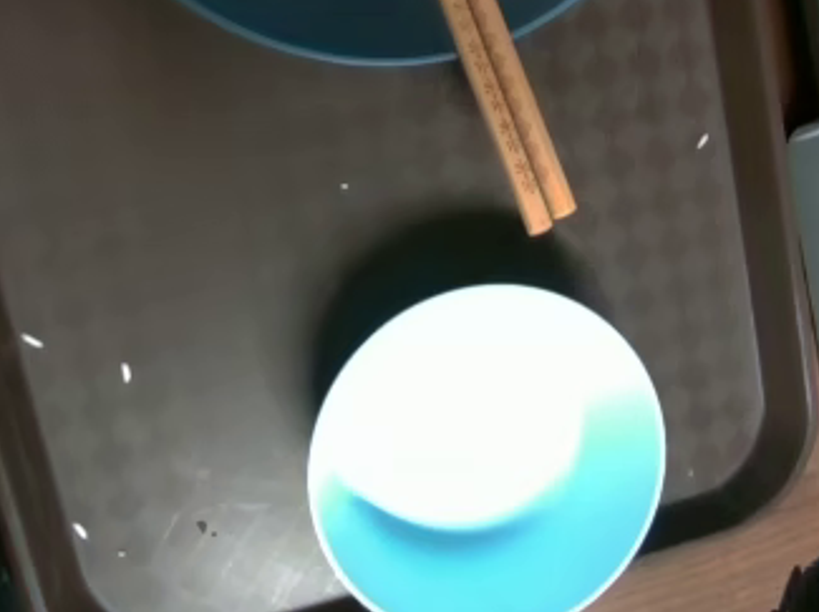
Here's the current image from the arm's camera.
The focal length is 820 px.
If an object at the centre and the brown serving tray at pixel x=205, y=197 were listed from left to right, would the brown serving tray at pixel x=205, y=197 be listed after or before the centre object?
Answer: before
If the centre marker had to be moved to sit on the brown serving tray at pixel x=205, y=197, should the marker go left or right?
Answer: left
